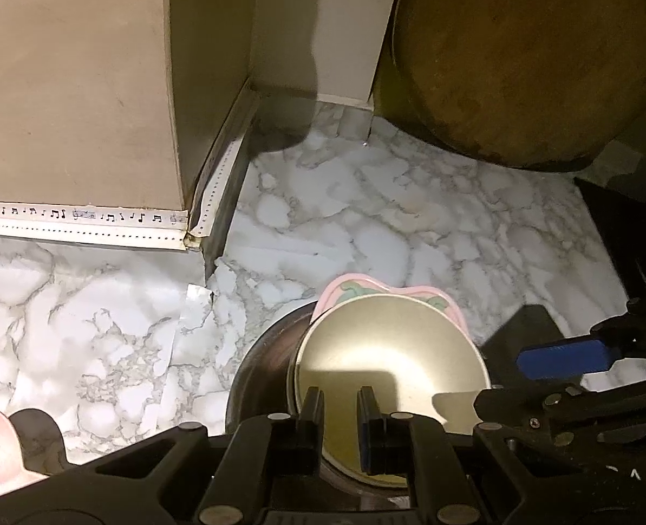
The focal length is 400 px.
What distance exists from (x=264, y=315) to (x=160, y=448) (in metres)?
0.252

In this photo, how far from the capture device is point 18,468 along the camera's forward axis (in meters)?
0.175

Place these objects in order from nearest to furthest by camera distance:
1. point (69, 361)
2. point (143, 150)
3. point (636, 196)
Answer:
point (143, 150) < point (69, 361) < point (636, 196)

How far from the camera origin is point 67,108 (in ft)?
0.704

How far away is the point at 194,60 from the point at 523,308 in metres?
0.371

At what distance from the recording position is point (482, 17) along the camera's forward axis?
361 mm

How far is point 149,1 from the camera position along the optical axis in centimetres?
16.7

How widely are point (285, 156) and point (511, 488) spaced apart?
44.7cm

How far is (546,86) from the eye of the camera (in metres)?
0.421

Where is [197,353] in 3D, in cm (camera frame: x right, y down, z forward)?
(-9.9, 7.0, 30.3)

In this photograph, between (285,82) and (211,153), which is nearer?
(211,153)

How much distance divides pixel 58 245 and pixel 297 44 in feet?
1.062

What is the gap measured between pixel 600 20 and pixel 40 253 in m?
0.641

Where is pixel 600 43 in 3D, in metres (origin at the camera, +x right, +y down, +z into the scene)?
(0.327, -0.276, 0.352)

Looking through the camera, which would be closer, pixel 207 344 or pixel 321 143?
pixel 207 344

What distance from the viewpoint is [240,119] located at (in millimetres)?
406

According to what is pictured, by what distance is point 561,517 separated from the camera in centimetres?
4.8

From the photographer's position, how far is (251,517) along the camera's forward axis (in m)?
0.056

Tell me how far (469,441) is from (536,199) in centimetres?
50.7

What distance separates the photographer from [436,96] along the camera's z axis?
0.455 meters

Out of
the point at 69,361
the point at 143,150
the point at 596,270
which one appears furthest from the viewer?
the point at 596,270

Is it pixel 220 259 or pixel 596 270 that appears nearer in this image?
pixel 220 259

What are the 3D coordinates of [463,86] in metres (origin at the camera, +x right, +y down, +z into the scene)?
(0.167, -0.217, 0.439)
